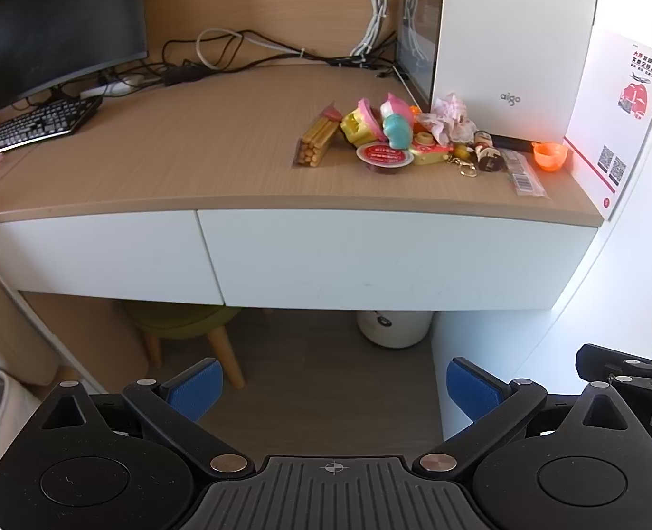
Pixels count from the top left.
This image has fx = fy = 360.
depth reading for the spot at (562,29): 294 mm
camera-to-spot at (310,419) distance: 1002 mm
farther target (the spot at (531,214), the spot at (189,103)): the spot at (189,103)
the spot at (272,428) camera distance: 979 mm
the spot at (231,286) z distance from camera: 434 mm
